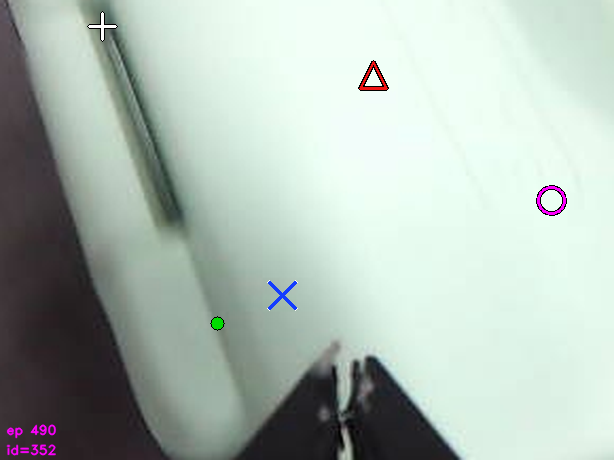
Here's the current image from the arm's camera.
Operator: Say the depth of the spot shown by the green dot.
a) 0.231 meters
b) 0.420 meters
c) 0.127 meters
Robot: a) 0.231 meters
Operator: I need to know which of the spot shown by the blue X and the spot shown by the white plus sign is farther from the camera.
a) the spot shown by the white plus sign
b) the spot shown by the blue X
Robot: a) the spot shown by the white plus sign
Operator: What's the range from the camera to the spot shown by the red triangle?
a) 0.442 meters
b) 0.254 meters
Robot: b) 0.254 meters
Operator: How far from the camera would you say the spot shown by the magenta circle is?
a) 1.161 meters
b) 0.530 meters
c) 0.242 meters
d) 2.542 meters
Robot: c) 0.242 meters
